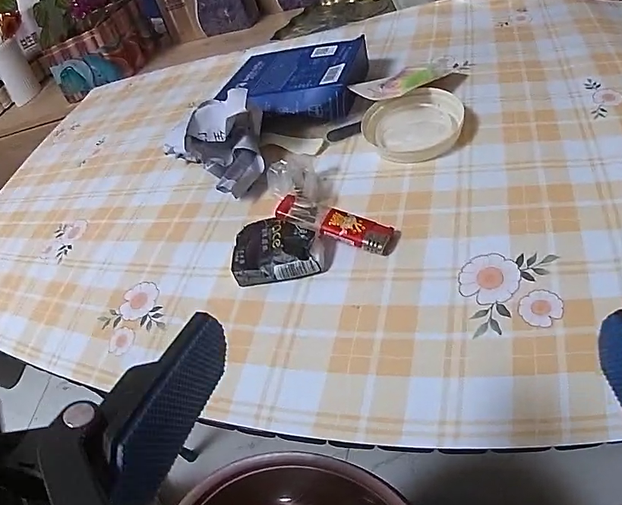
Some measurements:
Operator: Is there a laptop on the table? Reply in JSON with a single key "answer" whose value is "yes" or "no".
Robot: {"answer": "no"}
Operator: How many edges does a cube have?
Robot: Twelve
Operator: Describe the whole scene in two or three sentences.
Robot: A table with a checked, flower-patterned covering holds a loose group of small items, including a blue box, crumpled paper, a round pale lid, a red item and a black packet. Gripper fingers reach in from the lower left and right edges, and part of a reddish-brown round container shows at the bottom. Plants and other household things are in the background.
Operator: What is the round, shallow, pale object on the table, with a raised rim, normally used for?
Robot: Covering a container
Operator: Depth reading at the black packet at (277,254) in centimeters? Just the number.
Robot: 32.6
